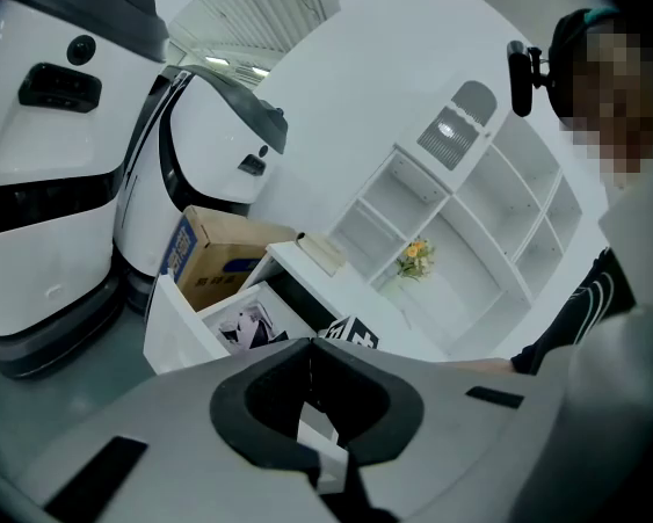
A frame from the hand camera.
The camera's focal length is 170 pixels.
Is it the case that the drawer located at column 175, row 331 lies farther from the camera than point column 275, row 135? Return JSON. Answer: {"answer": false}
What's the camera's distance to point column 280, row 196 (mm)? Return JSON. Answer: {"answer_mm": 1012}
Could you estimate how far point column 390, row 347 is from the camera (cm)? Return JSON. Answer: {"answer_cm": 43.1}
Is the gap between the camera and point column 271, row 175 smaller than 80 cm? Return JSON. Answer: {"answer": false}
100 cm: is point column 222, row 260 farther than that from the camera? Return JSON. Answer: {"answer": false}
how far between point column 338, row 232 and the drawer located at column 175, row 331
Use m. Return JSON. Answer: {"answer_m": 0.865}
